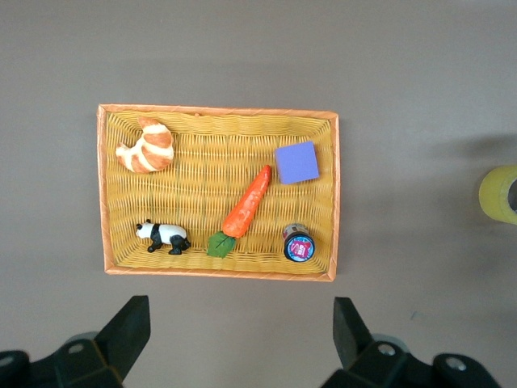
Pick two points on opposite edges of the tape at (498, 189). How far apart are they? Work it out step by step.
Real size ≈ 9.6 cm
Opposite edges: (498, 167), (498, 220)
Apparent size = 220 - 167 = 53 px
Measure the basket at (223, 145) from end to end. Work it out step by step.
Real size ≈ 39.7 cm
Opposite edges: (99, 188), (339, 196)
Apparent size = √((339 - 99)² + (196 - 188)²) = 240 px
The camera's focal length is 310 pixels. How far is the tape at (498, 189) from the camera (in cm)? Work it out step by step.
Distance from the camera = focal length × real size / apparent size = 310 × 9.6 / 53 = 56.2 cm
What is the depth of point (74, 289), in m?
0.600
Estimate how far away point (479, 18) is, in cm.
55.6
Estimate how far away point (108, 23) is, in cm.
55.4
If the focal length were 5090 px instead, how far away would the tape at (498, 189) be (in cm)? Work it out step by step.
Distance from the camera = focal length × real size / apparent size = 5090 × 9.6 / 53 = 922.0 cm
